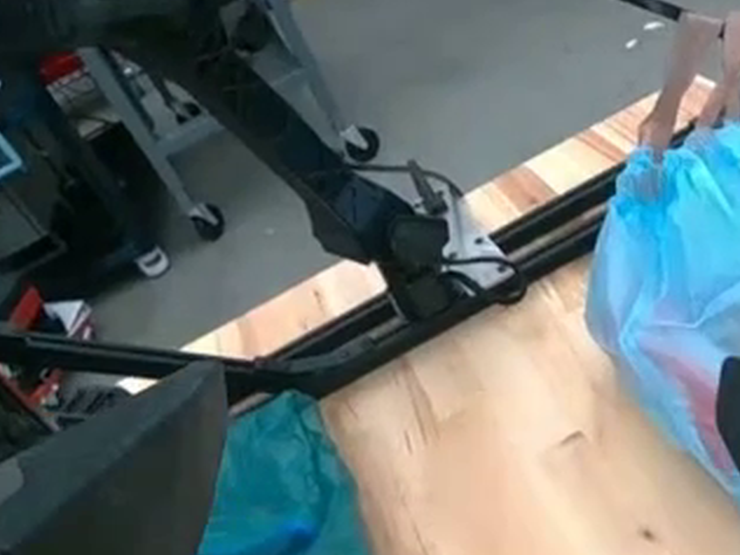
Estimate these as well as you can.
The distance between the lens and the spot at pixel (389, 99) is 2.968 m.
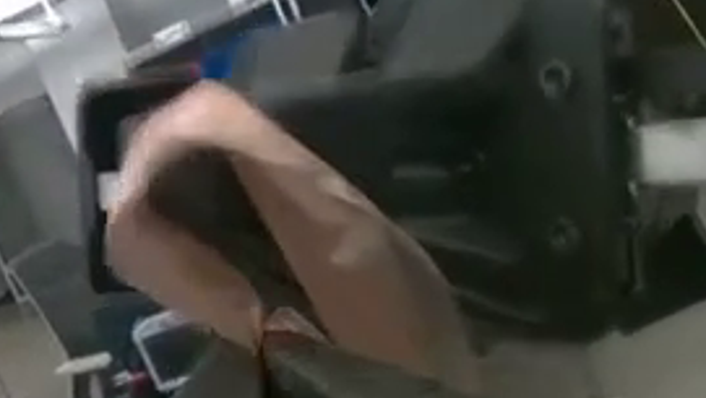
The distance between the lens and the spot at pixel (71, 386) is 3.018 m.
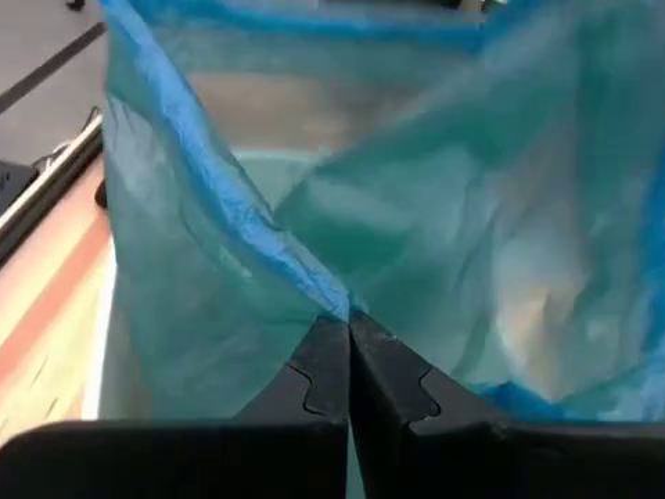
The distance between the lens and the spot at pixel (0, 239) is 0.477 m.
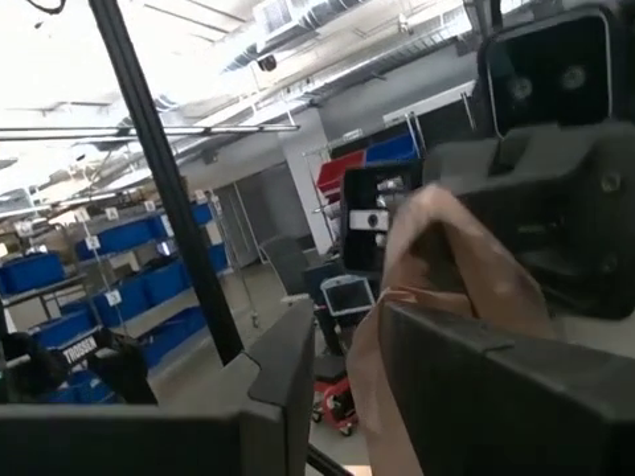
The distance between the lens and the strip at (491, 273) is 0.105 m.
